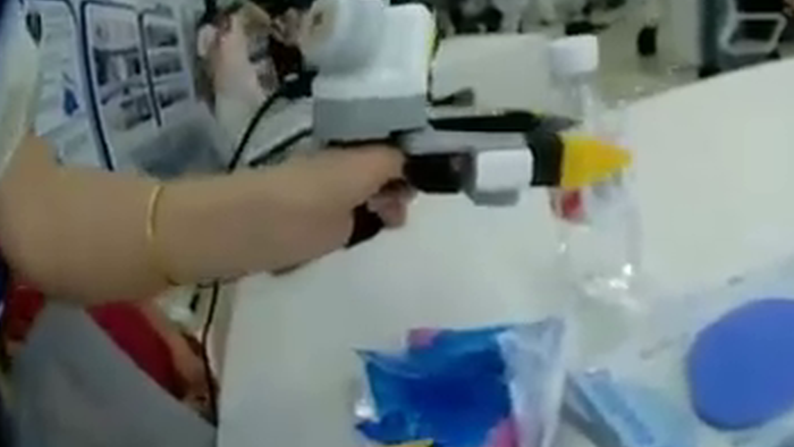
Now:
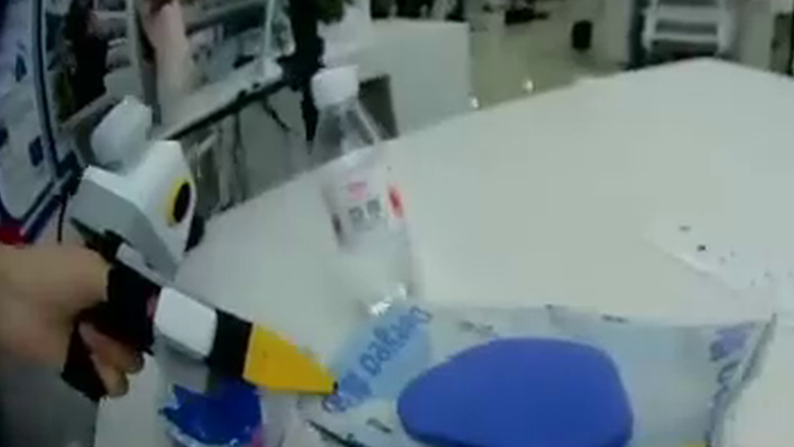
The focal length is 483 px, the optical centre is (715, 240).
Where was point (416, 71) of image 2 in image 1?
[497, 84]
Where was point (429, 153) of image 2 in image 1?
hidden
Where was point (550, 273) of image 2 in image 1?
[769, 246]
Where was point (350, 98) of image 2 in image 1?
[585, 72]
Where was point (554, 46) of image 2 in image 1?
[625, 54]
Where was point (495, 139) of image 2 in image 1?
[645, 133]
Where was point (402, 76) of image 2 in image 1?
[484, 89]
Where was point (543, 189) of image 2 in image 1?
[721, 174]
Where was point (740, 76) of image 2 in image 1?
out of view
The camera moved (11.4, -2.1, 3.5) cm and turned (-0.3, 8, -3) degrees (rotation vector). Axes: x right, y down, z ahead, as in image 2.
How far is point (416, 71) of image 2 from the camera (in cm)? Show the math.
In image 1: (497, 84)
Lens distortion: too large to triangulate
Depth by eye: about 163.1 cm
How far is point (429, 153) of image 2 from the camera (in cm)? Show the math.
In image 1: hidden, so can't triangulate
Depth by eye: about 53.8 cm
